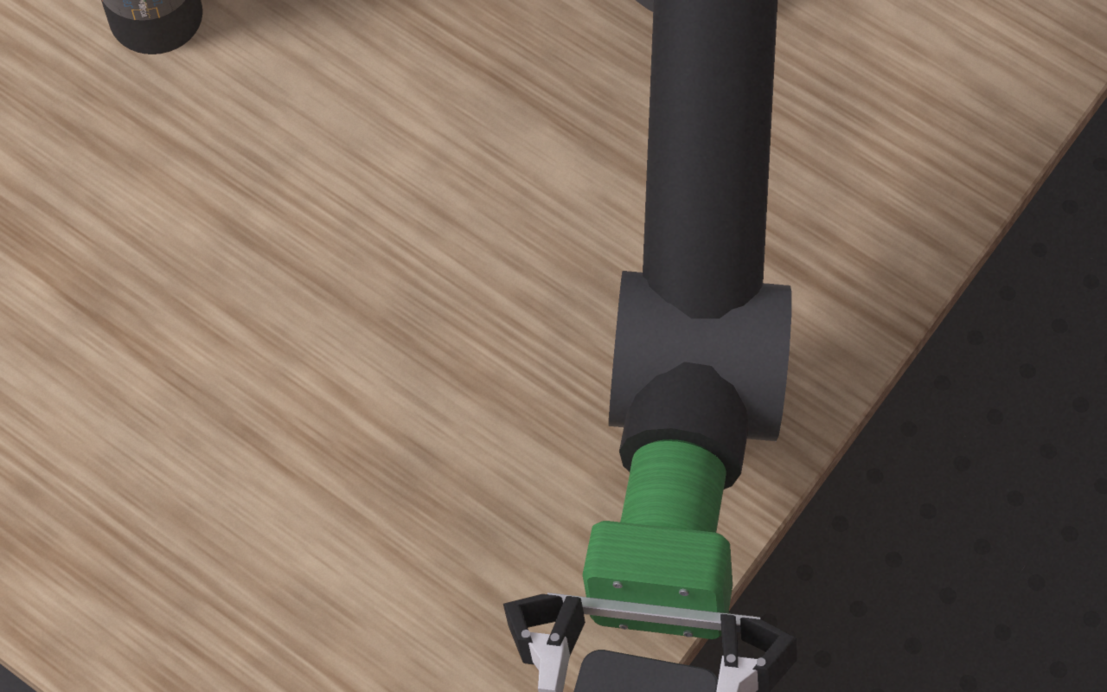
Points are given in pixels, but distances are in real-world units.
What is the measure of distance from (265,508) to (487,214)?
22.8cm

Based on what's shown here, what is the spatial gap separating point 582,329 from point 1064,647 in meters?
0.75

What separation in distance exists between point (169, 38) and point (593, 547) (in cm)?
47.6

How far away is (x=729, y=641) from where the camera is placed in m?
1.15

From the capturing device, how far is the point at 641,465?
47.64 inches

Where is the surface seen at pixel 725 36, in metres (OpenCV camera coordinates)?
(0.090, -0.161, 1.203)

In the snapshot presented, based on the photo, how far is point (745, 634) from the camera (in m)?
1.17

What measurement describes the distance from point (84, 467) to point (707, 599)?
1.294ft

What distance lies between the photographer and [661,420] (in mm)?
1210

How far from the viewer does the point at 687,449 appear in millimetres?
1206

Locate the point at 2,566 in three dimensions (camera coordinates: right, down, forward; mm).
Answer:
(-314, 125, 1312)

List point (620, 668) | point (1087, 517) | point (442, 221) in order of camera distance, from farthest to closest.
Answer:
point (1087, 517)
point (442, 221)
point (620, 668)

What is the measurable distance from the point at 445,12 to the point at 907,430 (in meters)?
0.73

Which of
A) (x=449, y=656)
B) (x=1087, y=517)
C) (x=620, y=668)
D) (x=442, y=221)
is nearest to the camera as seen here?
(x=620, y=668)

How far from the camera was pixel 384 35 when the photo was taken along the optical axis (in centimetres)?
145.8

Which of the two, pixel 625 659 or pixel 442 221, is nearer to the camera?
pixel 625 659

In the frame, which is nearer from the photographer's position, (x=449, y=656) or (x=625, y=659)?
(x=625, y=659)

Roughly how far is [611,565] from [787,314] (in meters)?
0.17

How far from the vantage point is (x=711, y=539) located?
116.8 cm

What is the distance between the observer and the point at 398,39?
1.46 metres

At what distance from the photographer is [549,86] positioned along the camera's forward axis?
1442 millimetres

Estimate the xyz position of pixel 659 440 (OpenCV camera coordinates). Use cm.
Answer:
(5.6, 5.0, 121.6)
